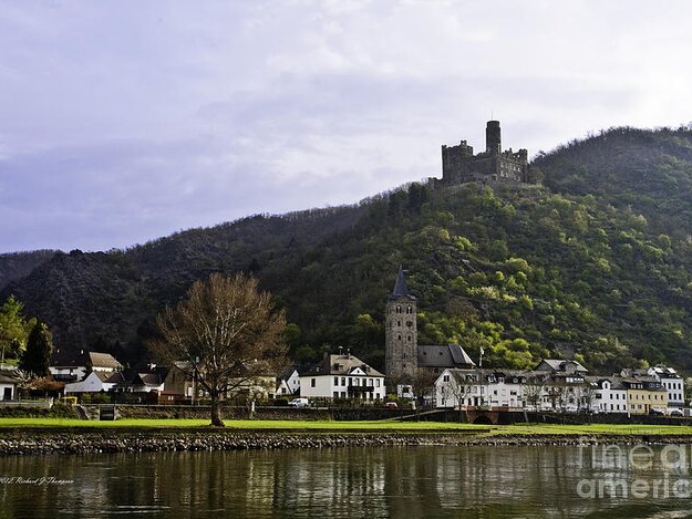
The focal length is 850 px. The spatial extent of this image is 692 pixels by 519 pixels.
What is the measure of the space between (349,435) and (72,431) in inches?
832

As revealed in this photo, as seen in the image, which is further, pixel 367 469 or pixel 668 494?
pixel 367 469

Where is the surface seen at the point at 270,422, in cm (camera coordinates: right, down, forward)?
(-639, 1382, 7242)

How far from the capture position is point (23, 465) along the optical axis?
4207 centimetres

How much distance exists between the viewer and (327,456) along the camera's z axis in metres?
53.0

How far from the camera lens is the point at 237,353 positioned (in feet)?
218

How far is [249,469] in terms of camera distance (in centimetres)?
4254

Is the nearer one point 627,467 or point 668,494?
point 668,494

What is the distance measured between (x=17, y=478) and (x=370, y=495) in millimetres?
15065

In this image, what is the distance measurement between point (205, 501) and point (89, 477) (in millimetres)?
9181

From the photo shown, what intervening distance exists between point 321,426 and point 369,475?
28535mm

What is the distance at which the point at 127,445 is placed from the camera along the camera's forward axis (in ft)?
173

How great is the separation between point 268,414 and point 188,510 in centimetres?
4831

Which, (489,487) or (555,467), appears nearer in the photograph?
(489,487)

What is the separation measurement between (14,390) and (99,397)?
7902 millimetres

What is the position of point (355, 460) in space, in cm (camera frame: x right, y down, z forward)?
(57, 1173, 4974)

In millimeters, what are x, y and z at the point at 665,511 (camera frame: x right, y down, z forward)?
(11366, 8974, 30600)

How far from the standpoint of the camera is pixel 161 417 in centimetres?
6994

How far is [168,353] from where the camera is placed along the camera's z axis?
65.9 m

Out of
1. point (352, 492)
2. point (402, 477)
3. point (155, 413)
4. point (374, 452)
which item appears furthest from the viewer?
point (155, 413)

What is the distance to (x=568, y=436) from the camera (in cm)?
7771

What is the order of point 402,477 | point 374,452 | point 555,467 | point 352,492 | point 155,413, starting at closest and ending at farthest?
point 352,492, point 402,477, point 555,467, point 374,452, point 155,413

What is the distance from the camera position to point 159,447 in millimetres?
53371
